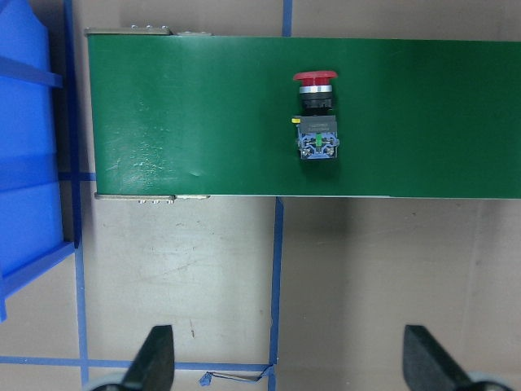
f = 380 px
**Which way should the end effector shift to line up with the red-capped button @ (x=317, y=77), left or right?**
right

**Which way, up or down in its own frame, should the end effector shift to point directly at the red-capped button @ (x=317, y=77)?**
up

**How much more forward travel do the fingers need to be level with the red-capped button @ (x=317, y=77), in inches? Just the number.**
8.3

